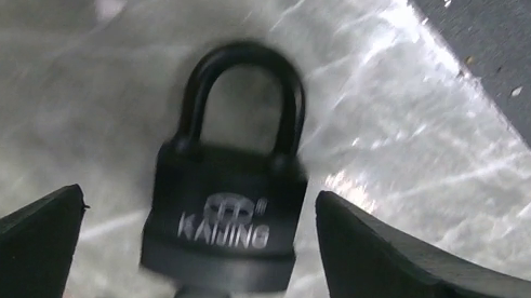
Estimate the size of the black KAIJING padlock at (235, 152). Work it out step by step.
Actual size ≈ 8.6 cm
Edges: (211, 288), (255, 43)
Size in pixels = sqrt((255 - 211)^2 + (288 - 43)^2) = 249 px
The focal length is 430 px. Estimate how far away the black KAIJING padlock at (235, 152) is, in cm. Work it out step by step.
Distance = focal length * actual size / size in pixels = 430 * 8.6 / 249 = 14.9 cm
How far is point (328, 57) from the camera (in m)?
0.15
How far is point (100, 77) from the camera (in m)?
0.15
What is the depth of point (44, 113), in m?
0.16
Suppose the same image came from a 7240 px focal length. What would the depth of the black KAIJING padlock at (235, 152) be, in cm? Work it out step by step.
Distance = focal length * actual size / size in pixels = 7240 * 8.6 / 249 = 250.1 cm
